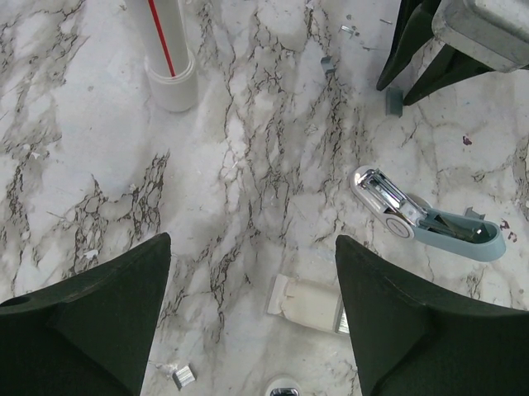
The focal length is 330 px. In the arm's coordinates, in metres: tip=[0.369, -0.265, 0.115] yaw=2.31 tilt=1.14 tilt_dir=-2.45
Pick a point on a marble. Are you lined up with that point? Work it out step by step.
Marble: at (241, 175)
Where the gripper would land if lowered vertically: (246, 260)
Error right in the picture ≈ -0.005 m
Error up in the picture ≈ 0.066 m
Picture right, in the arm's axes = (cos(yaw), sin(yaw)) = (cos(2.31), sin(2.31)) = (-0.674, 0.739)
Picture up, in the arm's axes = (-sin(yaw), cos(yaw)) = (-0.739, -0.674)
Move = error right × picture right + error up × picture up = -0.005 × (-0.674, 0.739) + 0.066 × (-0.739, -0.674) = (-0.045, -0.048) m
New position = tip + move = (0.369, -0.265) + (-0.045, -0.048) = (0.324, -0.313) m
Length of the move = √((-0.045)² + (-0.048)²) = 0.066 m
Lined up (within 0.02 m)? 0.066 ≥ 0.02, so no
